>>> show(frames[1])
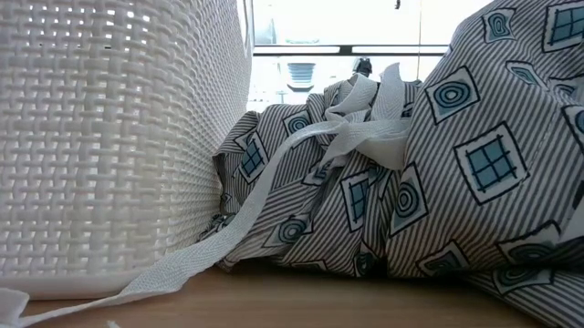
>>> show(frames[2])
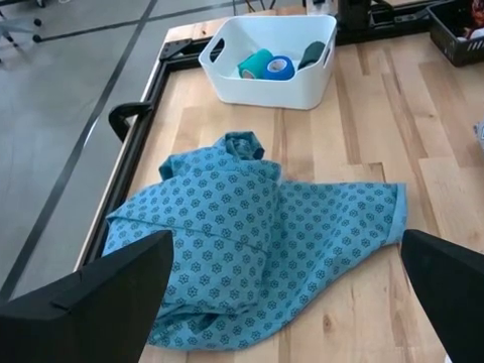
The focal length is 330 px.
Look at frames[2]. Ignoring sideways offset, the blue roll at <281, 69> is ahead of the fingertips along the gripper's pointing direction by 423 mm.
